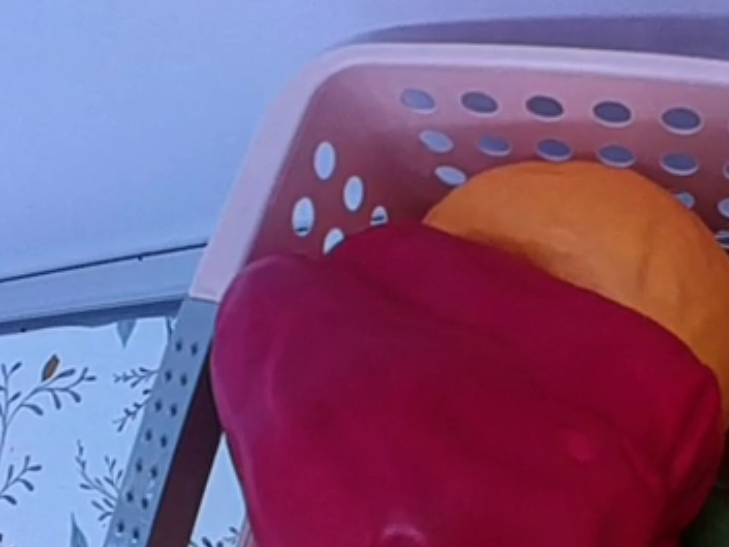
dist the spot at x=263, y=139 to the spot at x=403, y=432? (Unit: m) I'd say 0.089m.
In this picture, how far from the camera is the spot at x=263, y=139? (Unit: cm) About 15.3cm from the camera.
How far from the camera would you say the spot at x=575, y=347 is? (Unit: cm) It's about 9.4cm away.
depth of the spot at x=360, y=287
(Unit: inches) I'd estimate 4.2in.
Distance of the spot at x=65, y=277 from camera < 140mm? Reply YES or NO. NO
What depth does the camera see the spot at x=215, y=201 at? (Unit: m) 0.242m or so.
